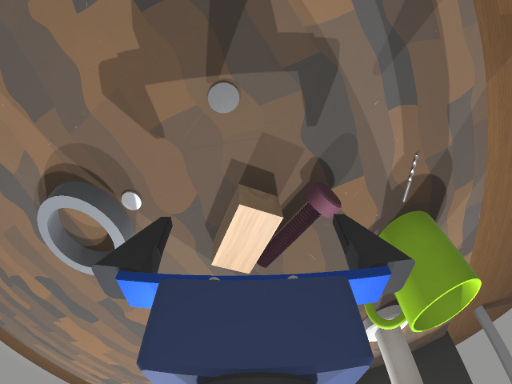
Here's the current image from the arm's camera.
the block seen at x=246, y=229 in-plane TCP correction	Left by 5 millimetres; down by 28 millimetres.
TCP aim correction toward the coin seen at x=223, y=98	Left by 19 millimetres; up by 69 millimetres.
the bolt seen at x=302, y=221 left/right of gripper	Right.
